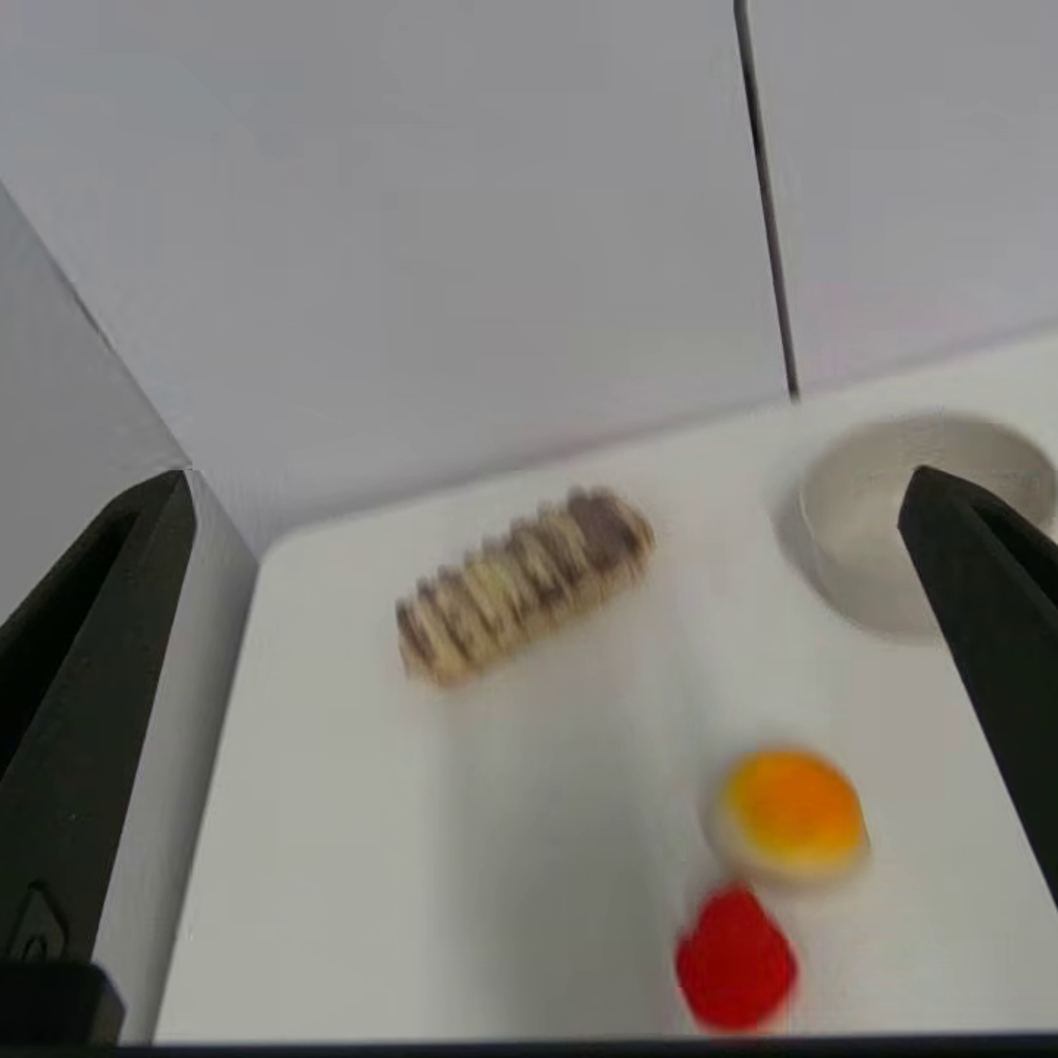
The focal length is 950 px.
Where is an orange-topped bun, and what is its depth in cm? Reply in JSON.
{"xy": [785, 813], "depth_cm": 37.5}
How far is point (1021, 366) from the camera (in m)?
0.57
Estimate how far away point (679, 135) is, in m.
0.50
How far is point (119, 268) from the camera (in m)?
0.56
